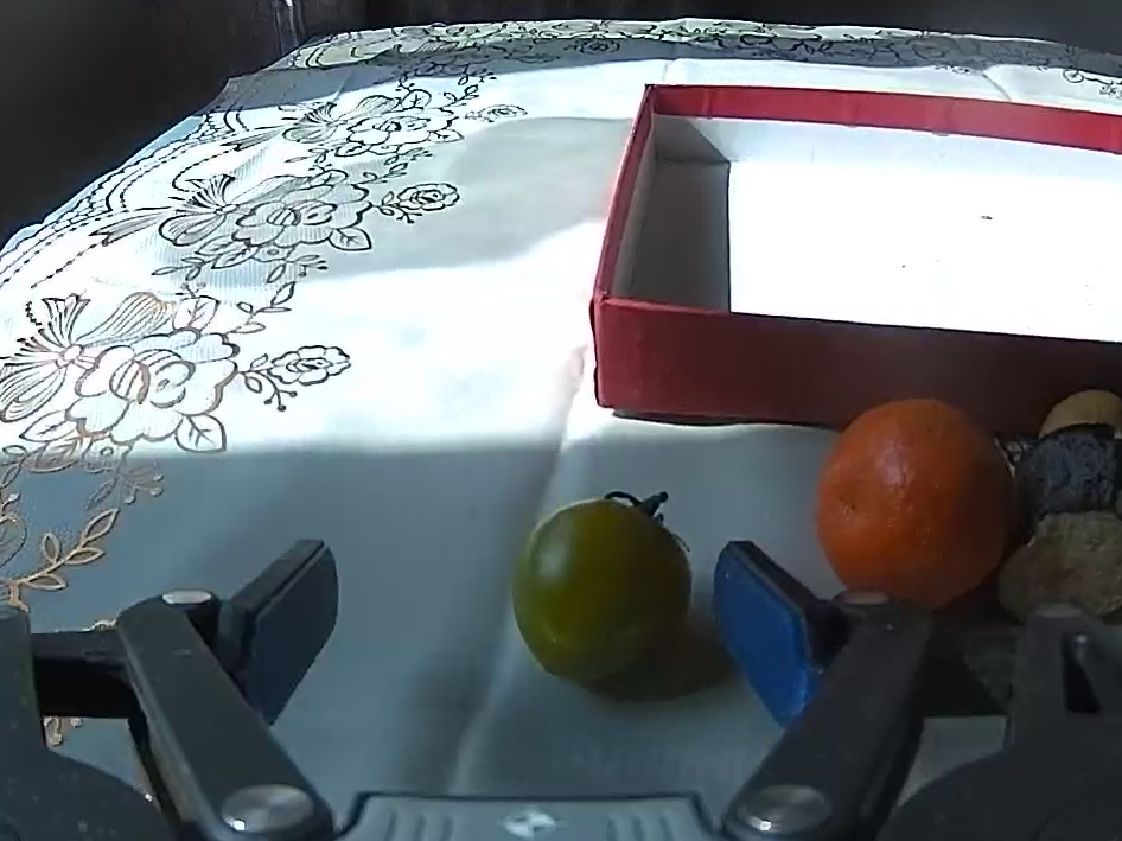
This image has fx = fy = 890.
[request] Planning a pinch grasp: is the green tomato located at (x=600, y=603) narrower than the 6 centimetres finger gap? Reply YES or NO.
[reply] YES.
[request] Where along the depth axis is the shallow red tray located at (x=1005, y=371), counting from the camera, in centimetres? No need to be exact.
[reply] 19
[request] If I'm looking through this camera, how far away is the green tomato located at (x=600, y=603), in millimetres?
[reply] 152
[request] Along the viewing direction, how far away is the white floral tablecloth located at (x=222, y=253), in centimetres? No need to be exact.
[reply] 33
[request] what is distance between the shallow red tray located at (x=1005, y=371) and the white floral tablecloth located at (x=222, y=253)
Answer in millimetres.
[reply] 276
